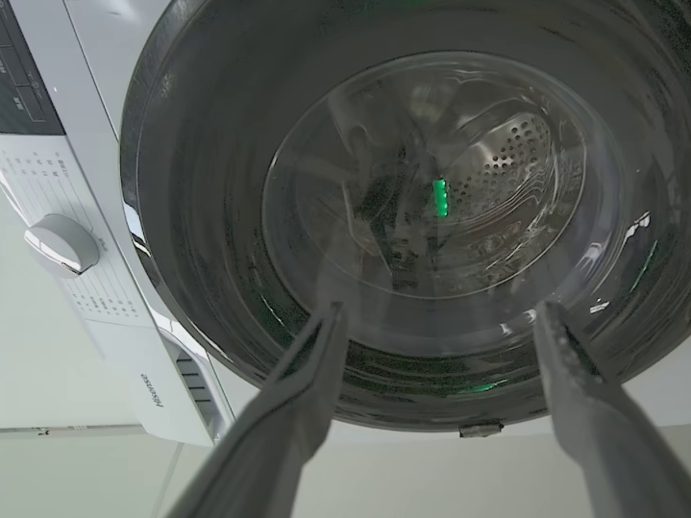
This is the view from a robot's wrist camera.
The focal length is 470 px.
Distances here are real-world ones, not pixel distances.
The point at (23, 156) lies at a distance from the point at (151, 67) of about 19.5 cm.
A string stretched from the point at (498, 7) to the point at (494, 423) would measure 38.7 cm.
Seen from the camera, the point at (23, 156) lies at a depth of 44.5 cm.
The 3D distance between the point at (18, 153) and the point at (522, 368) comes to 49.3 cm.
The distance from the camera to the point at (494, 423) comes out to 47.8 cm.
The point at (499, 275) is at a depth of 46.6 cm.
Comparing the point at (522, 368) and the point at (498, 7), the smaller distance from the camera belongs to the point at (498, 7).
The photo places the point at (18, 153) at a depth of 44.4 cm.
